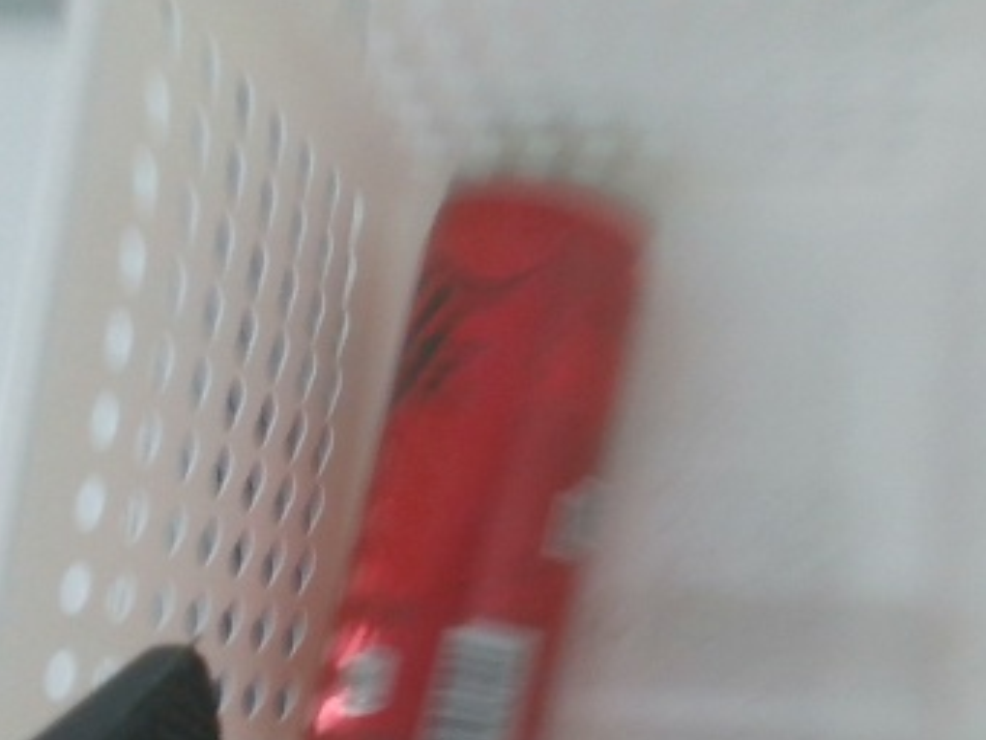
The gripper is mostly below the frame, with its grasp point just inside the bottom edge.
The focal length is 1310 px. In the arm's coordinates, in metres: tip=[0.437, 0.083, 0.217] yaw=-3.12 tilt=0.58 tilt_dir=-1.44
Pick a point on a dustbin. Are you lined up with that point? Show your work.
Dustbin: pixel (189, 393)
Where the gripper would land: (671, 693)
Gap right in the image ≈ -0.090 m
Gap up in the image ≈ 0.062 m
Image right, in the arm's axes = (cos(yaw), sin(yaw)) = (cos(-3.12), sin(-3.12)) = (-1.000, -0.022)
Image up, in the arm's axes = (-sin(yaw), cos(yaw)) = (0.022, -1.000)
Move = gap right × image right + gap up × image up = -0.090 × (-1.000, -0.022) + 0.062 × (0.022, -1.000) = (0.091, -0.060) m
Goal = tip + move = (0.437, 0.083) + (0.091, -0.060) = (0.528, 0.023) m
Length of the move = √(0.091² + (-0.060)²) = 0.109 m
Lined up (within 0.02 m)? 0.109 ≥ 0.02, so no
